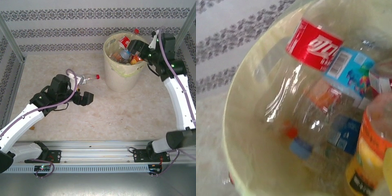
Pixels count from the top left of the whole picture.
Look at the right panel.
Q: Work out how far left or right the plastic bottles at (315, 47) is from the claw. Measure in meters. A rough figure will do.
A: 0.04 meters right
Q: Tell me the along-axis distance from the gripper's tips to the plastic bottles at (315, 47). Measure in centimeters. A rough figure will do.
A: about 17 centimeters
